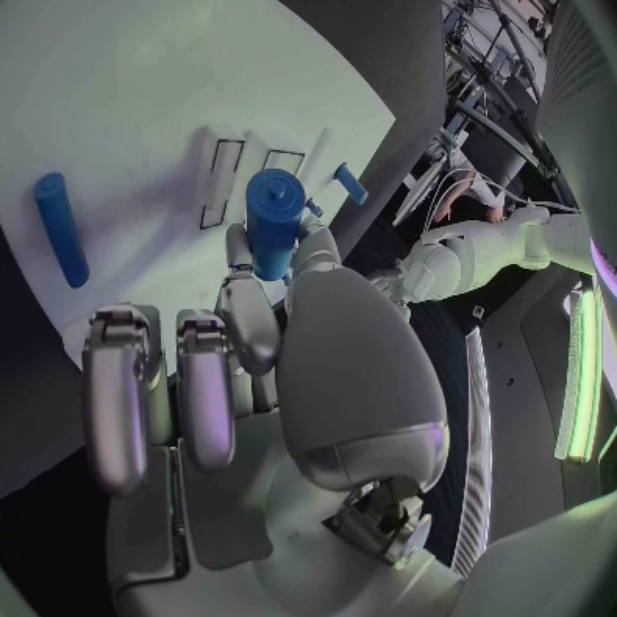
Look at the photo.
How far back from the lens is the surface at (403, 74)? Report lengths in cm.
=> approximately 17.7 cm
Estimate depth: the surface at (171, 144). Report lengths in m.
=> approximately 0.079 m
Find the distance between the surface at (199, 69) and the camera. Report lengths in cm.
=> approximately 6.2 cm
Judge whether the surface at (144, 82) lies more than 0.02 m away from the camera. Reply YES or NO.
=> YES
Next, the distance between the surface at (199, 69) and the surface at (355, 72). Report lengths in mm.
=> approximately 135 mm
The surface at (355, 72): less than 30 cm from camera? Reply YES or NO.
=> YES
